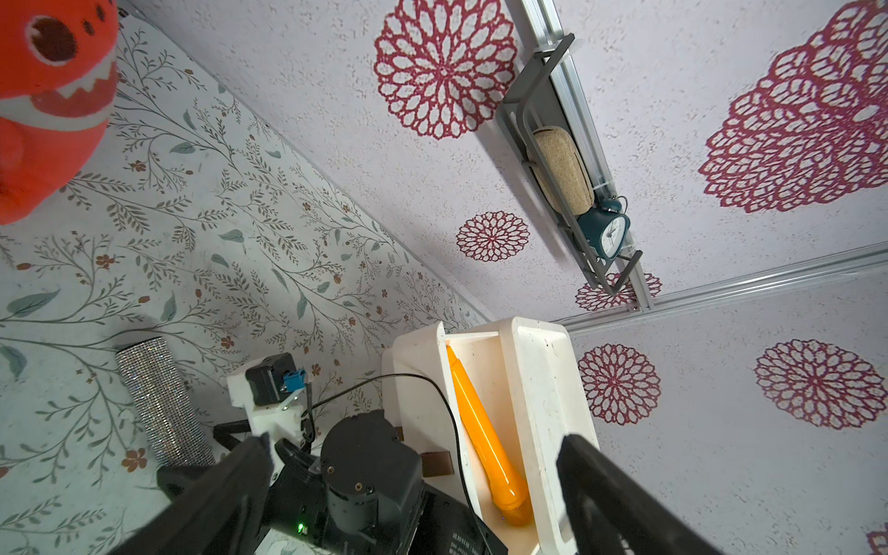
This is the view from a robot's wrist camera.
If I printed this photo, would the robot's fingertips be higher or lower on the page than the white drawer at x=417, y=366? Lower.
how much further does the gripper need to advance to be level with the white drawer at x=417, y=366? 218 millimetres.
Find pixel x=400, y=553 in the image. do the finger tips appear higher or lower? Higher.
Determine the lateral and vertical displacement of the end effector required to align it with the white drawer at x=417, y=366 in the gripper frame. Left 6 millimetres / down 166 millimetres.
